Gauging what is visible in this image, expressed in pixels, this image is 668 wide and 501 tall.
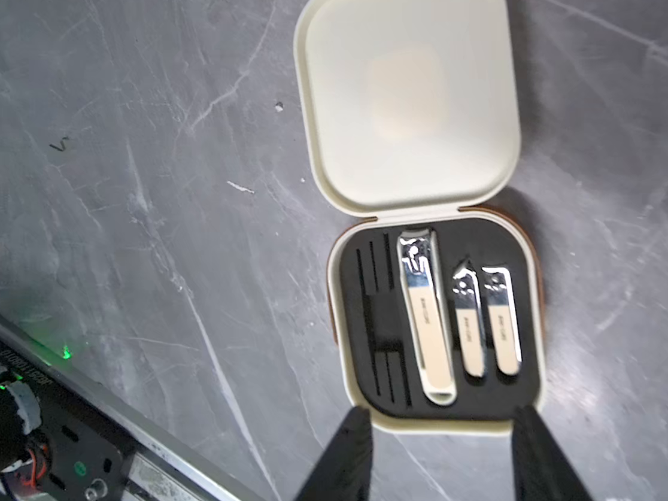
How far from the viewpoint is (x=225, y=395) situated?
11.52 inches

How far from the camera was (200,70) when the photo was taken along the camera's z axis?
0.816ft

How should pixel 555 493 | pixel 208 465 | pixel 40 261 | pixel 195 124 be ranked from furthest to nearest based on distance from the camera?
pixel 40 261 → pixel 208 465 → pixel 195 124 → pixel 555 493

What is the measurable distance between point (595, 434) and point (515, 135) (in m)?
0.149

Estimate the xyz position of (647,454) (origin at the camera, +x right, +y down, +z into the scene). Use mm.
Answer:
(157, 96, 185)

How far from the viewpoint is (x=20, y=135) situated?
323 mm

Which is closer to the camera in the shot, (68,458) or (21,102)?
(21,102)

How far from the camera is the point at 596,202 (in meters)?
0.170

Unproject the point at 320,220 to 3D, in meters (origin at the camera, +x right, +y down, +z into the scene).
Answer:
(-0.005, -0.017, 0.235)

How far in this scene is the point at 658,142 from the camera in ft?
0.501

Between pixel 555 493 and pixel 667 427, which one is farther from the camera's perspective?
pixel 667 427

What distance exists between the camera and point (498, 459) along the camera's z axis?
0.722 ft

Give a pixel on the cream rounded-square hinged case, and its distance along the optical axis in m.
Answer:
[409, 99], 0.197 m

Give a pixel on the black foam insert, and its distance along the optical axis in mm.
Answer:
(379, 323), 221 mm

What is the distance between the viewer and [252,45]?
231 millimetres

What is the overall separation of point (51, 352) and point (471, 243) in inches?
12.68

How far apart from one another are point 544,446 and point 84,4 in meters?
0.331

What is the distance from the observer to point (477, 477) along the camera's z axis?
22.8cm

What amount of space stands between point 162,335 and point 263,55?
0.185 m
